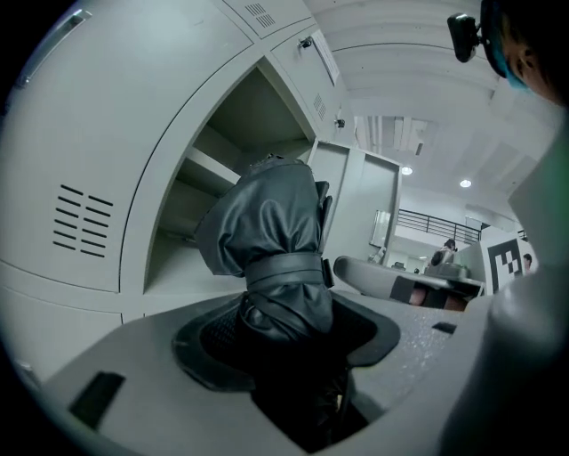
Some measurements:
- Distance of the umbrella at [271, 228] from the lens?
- Around 0.096 metres.
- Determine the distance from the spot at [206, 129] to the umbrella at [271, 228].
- It comes to 0.592 metres.
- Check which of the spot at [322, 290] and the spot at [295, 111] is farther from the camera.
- Farther: the spot at [295, 111]
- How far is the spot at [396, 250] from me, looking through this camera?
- Roughly 4.733 metres from the viewpoint.
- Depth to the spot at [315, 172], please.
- It's 0.336 metres away.
